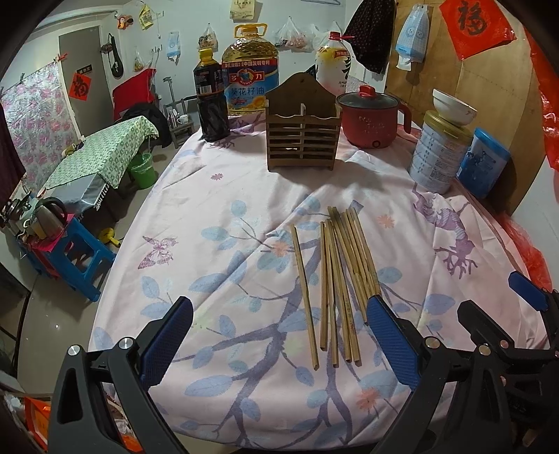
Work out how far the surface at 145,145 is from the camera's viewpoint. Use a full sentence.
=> The distance between the lens and the surface at 145,145 is 2.136 metres.
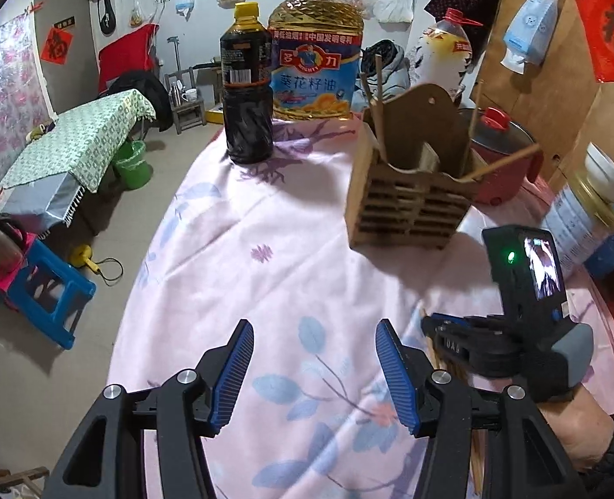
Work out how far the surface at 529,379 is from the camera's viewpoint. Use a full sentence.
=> The distance between the lens and the surface at 529,379 is 0.097 metres.
